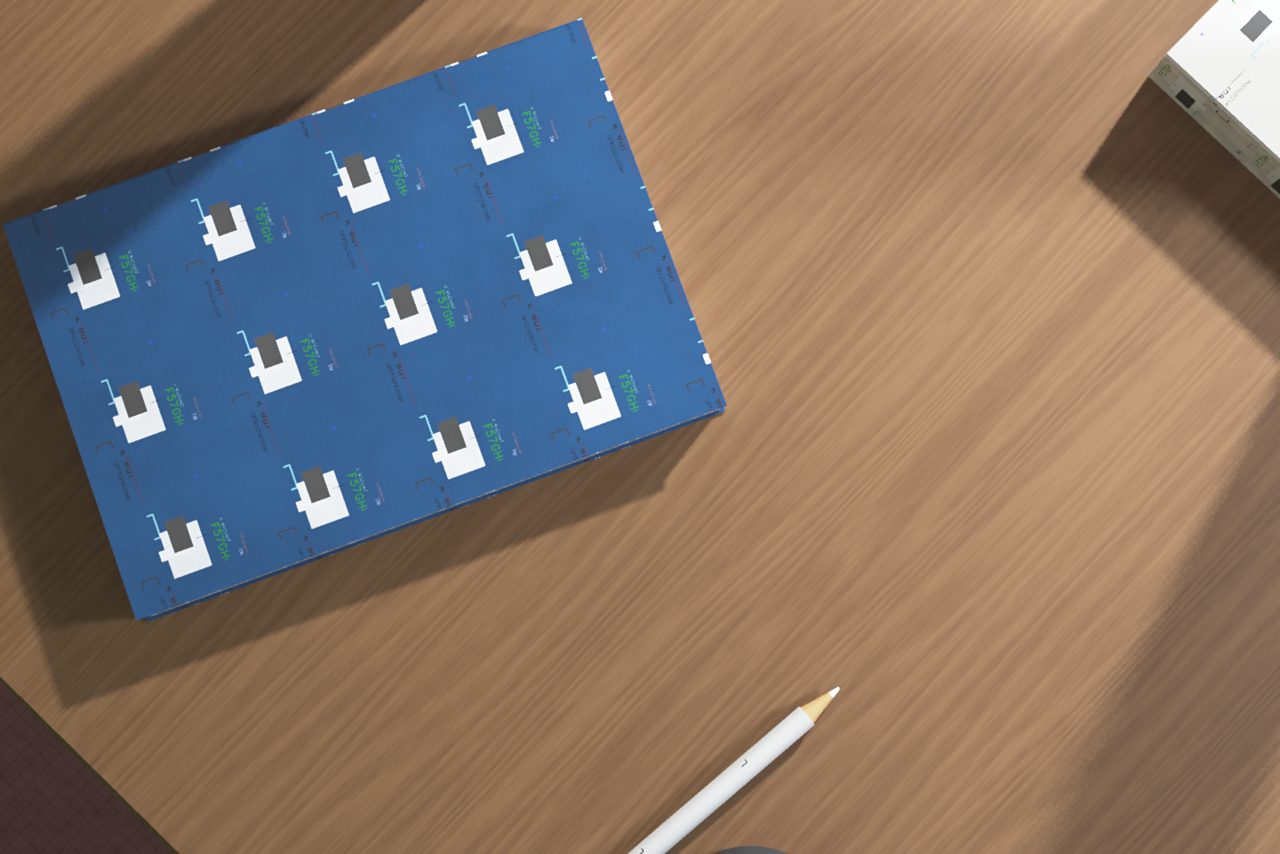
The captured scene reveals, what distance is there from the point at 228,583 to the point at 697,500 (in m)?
0.18

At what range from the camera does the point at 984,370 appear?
0.83m

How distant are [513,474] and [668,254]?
105 millimetres

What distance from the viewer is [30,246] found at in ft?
2.69

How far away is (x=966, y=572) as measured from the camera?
2.695 ft

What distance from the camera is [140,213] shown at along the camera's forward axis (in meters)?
0.82

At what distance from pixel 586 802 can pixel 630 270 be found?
0.21m

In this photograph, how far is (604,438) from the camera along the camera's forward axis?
0.81m

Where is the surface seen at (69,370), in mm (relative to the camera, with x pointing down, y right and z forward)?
(-22, -222, 813)

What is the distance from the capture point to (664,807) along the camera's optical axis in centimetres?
81.1

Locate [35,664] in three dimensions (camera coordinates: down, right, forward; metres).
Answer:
(0.093, -0.236, 0.818)

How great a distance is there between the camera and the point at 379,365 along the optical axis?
81.3 cm

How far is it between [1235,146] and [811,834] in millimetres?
319

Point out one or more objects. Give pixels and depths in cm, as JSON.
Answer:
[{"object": "book", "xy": [362, 320], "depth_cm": 81.5}]

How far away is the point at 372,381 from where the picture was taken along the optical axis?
0.81 m
